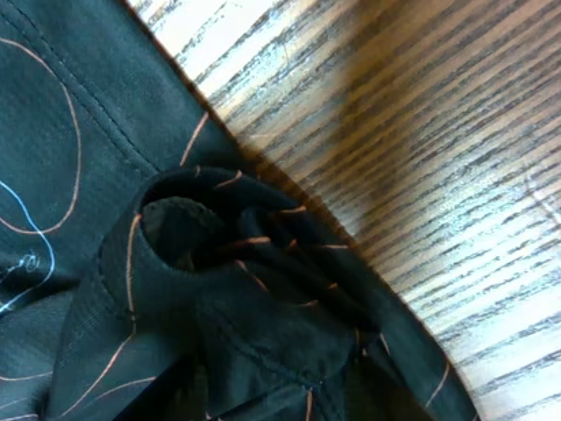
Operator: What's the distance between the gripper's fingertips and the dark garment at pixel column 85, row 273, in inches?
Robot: 2.0
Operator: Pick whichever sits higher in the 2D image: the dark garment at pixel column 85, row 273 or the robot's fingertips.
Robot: the dark garment at pixel column 85, row 273
